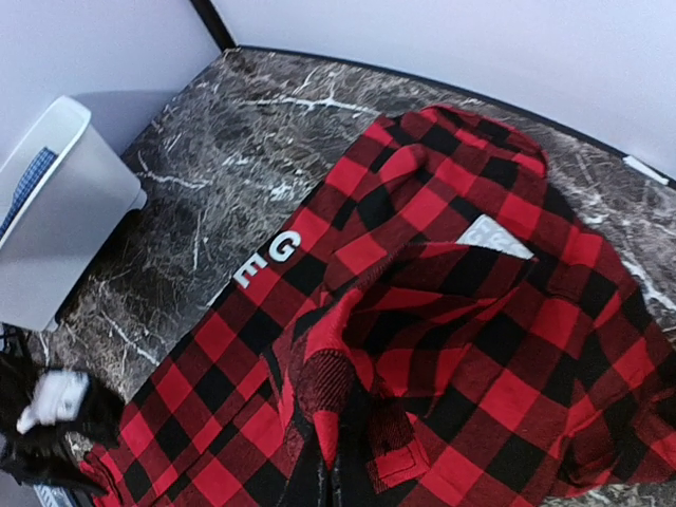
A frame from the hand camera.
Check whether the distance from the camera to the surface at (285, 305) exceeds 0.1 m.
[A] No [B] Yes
B
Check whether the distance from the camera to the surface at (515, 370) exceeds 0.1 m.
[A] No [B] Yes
B
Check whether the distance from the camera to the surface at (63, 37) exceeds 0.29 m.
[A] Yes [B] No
A
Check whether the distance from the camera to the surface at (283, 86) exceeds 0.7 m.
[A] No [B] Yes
A
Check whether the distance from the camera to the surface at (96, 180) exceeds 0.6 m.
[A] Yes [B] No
B
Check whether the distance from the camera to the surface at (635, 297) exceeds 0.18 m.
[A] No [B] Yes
B
